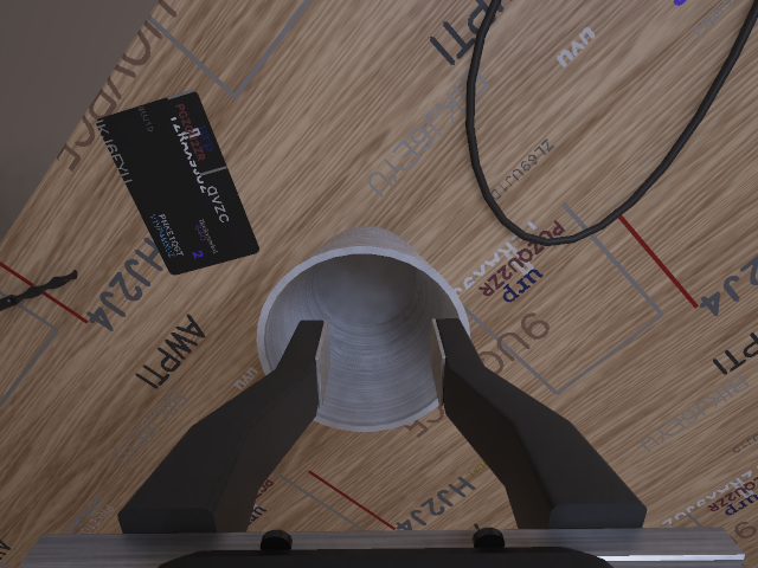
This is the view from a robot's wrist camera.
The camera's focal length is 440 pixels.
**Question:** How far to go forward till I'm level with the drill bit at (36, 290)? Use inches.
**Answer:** about 3.8 in

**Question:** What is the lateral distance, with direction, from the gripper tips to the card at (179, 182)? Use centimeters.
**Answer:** 10.4 cm left

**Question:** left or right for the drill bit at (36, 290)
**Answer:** left

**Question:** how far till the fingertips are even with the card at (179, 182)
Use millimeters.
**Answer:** about 99 mm

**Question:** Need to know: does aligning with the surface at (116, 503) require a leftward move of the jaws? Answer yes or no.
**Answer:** yes

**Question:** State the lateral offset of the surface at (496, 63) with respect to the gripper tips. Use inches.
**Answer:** 2.2 in right

